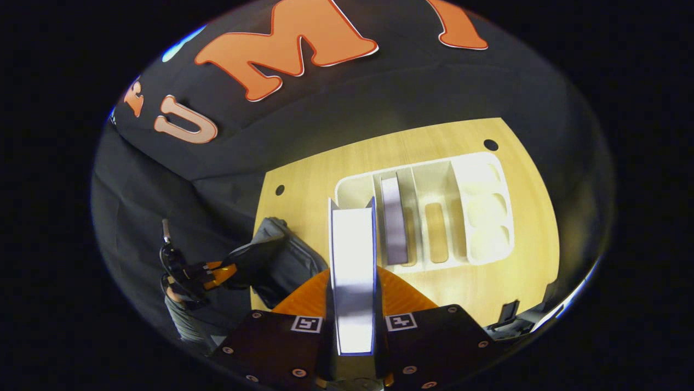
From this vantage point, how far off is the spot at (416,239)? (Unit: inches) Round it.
about 16 inches
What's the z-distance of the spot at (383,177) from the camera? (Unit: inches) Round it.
about 14 inches
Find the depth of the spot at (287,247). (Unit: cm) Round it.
about 56 centimetres
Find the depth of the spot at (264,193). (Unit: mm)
about 807 millimetres
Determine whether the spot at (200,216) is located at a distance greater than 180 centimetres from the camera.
no
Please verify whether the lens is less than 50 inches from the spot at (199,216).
yes
